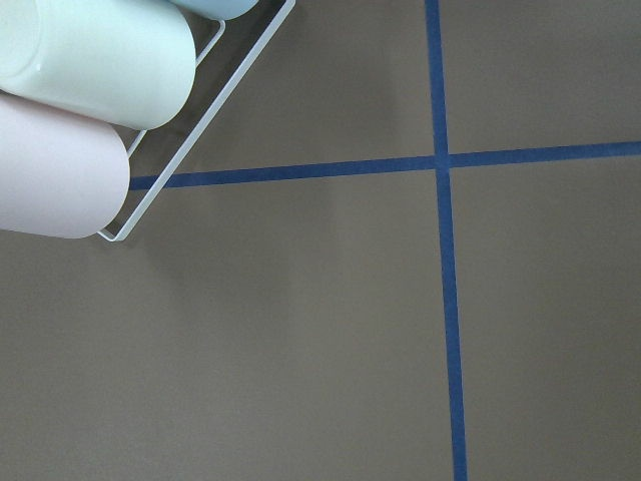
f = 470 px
Operator: Depth of pixel (244, 329) from the viewer in meters? Round it. Leave out the unit.
Robot: 0.35
Operator: Please report how much more distance separates the camera from pixel (213, 442) than from pixel (60, 29). Report lengths in meters. Round it. Leave out the unit.
Robot: 0.16
Operator: How much farther than pixel (79, 168) is pixel (582, 218) from the camera in meters? Round it. Leave out the unit.
Robot: 0.10
